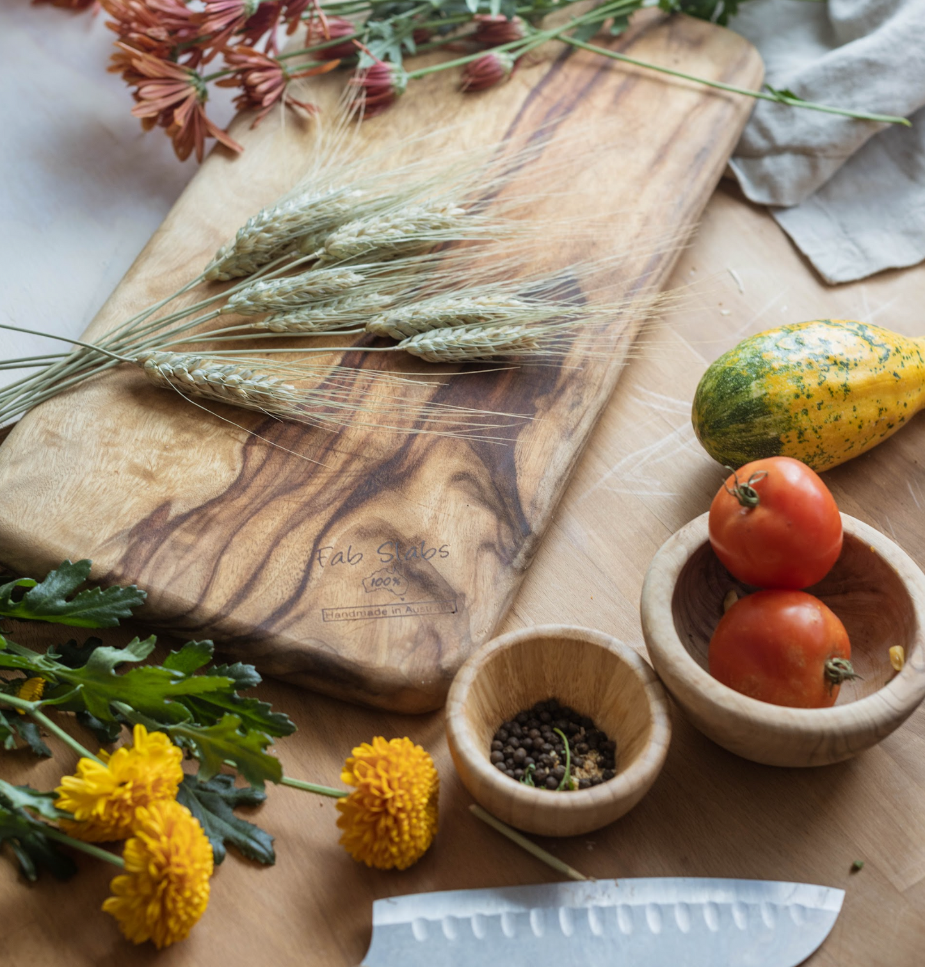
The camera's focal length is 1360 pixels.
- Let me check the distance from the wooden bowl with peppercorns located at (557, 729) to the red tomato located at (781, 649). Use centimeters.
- Best guess: 9.4 cm.
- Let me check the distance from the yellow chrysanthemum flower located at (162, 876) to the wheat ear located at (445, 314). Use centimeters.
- Best guess: 28.0 cm.
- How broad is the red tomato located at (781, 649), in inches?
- 2.1 in or so.
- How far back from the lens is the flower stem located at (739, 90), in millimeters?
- Roughly 735 mm from the viewpoint.
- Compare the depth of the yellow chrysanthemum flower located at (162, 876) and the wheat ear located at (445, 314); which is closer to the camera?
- The yellow chrysanthemum flower, by the look of it.
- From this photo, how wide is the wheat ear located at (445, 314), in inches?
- About 0.5 in.
